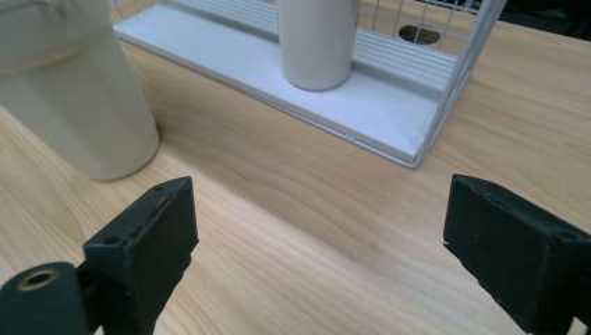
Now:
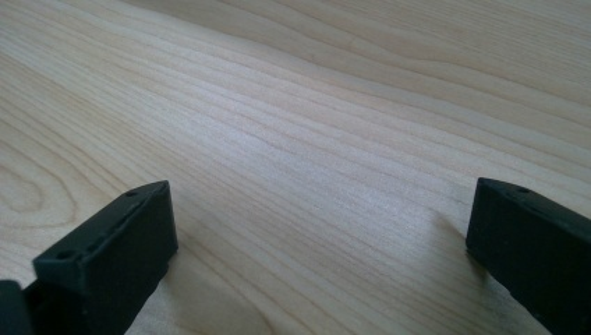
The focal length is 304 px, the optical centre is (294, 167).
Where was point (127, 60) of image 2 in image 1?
[228, 240]
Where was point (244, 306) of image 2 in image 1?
out of view
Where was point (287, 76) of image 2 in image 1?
[331, 266]
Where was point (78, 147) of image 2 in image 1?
[198, 307]
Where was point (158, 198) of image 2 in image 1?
on the gripper
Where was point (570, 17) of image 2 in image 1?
hidden
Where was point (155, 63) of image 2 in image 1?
[246, 245]
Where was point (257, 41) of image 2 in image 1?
[312, 233]
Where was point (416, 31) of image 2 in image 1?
[422, 236]
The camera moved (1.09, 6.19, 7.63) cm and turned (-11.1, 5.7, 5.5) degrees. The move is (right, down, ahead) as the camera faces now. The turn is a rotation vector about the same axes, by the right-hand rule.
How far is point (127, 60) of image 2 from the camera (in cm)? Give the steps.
Match in image 1: (228, 240)
Lens distortion: small
Without the rotation = (228, 240) rotated by (11.1, -5.7, -5.5) degrees = (202, 188)
Disparity in y = 188 - 60 = 128 px
Pixels from centre = 188 - 167 = 21 px
Depth = (focal length · move down - pixels from centre · move ahead) / disparity = (304 · 6.19 - 21 · 7.63) / 128 = (1881.76 - 160.23) / 128 = 1721.53 / 128 = 13.4 cm
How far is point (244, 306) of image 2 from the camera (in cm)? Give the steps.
Match in image 1: out of view, so can't triangulate
Depth ≈ 8.9 cm
